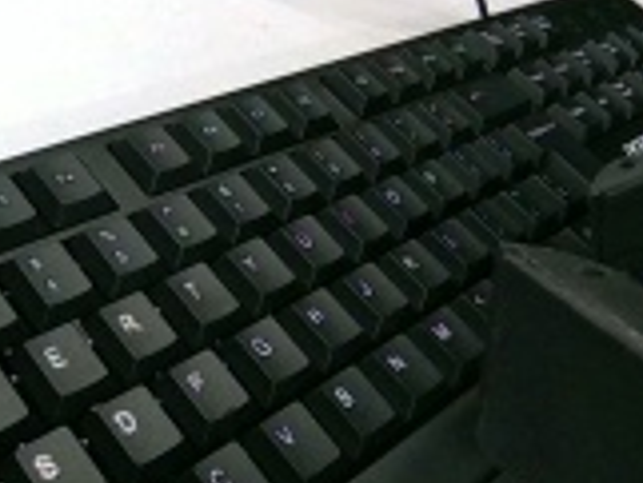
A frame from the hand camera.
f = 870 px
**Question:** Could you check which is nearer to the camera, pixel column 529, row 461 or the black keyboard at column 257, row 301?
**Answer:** pixel column 529, row 461

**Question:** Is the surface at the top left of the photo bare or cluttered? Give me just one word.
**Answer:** Bare

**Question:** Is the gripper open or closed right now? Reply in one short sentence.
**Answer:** I can't tell for sure, because only part of the gripper shows at the right edge.

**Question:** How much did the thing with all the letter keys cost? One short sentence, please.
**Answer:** I can't tell its price from a photo.

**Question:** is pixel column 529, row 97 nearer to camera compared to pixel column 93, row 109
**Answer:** no

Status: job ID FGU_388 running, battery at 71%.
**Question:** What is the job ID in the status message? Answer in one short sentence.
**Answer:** The job ID is FGU_388.

